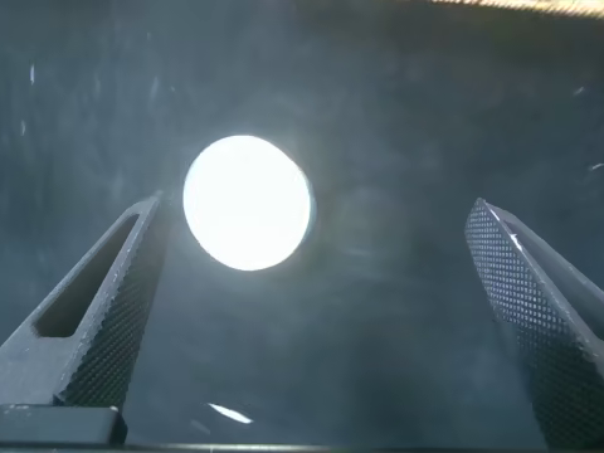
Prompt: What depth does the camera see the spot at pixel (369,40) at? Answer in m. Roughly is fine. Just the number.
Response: 0.23

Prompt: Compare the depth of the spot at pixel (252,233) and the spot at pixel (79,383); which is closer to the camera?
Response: spot at pixel (79,383)

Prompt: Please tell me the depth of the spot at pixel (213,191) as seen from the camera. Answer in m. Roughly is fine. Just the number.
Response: 0.22

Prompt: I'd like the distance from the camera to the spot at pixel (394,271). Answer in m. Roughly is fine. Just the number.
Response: 0.24

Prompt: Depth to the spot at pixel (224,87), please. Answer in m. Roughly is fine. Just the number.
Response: 0.25

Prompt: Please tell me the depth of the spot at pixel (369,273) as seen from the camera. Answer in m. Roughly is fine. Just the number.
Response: 0.24

